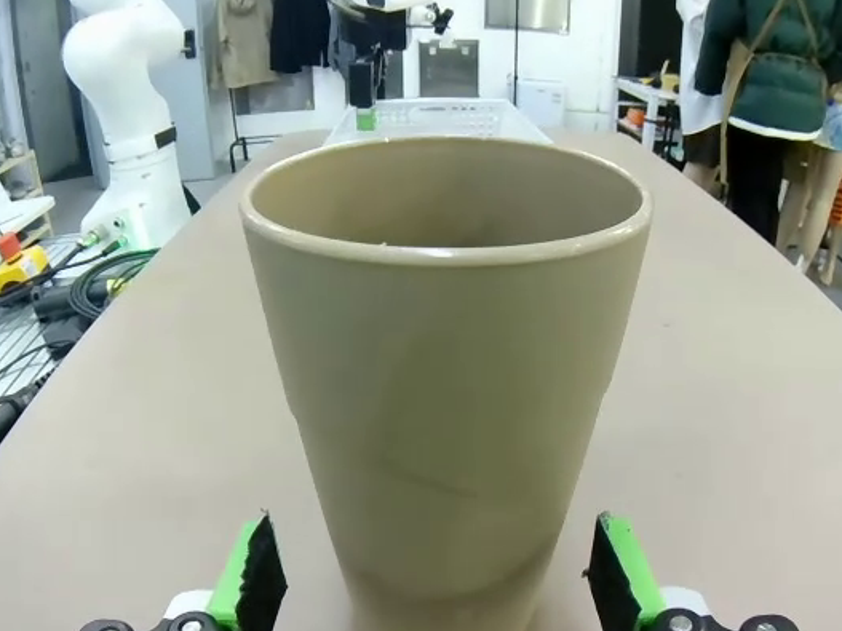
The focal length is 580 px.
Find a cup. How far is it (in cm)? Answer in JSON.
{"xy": [446, 374], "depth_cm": 9.8}
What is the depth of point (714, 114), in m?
1.775
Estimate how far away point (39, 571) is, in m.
0.209
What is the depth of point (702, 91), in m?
1.738
